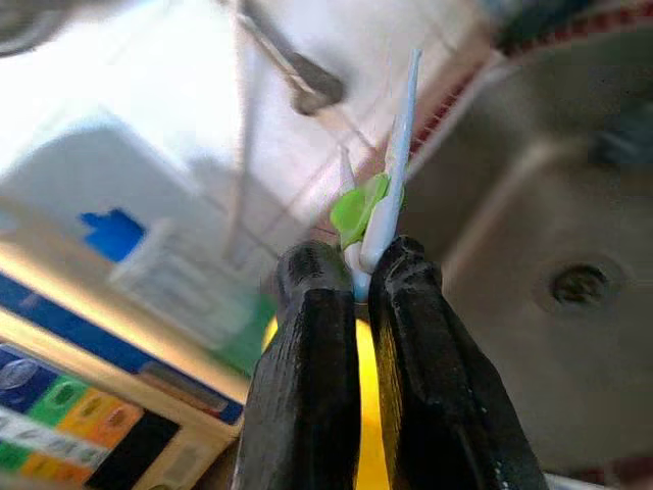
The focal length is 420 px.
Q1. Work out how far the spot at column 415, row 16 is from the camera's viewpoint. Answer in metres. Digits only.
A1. 0.56

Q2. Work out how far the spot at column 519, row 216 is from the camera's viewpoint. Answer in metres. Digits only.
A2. 0.53

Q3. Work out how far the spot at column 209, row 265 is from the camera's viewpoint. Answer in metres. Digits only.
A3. 0.30

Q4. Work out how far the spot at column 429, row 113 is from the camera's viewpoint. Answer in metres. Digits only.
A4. 0.53

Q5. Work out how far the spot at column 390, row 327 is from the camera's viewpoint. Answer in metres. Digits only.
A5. 0.07

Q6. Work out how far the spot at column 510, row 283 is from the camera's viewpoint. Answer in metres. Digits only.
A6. 0.48

